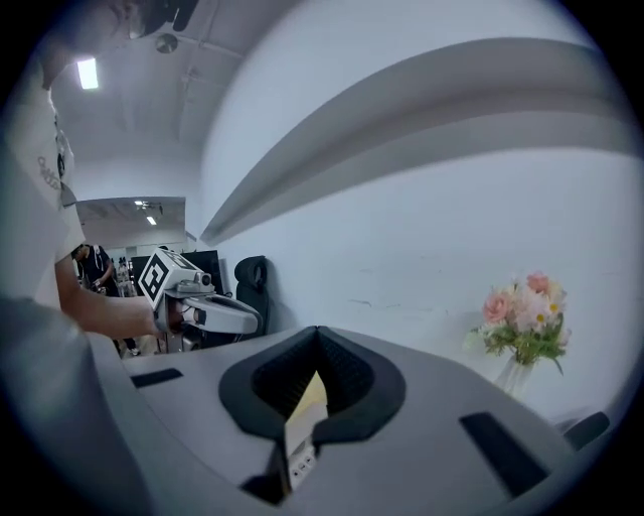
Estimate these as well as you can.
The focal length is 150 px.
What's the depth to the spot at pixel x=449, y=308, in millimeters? The camera is 287 millimeters from the spot at pixel x=449, y=308.
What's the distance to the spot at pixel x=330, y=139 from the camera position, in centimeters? Its depth is about 40.5 centimeters.
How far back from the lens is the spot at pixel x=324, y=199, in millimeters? Somewhere near 508 millimeters.
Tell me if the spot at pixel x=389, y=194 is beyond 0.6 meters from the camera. No.
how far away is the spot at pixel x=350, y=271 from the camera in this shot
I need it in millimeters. Somewhere near 469 millimeters.
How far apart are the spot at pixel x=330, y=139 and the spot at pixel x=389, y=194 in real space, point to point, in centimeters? Best guess: 25.3 centimeters.
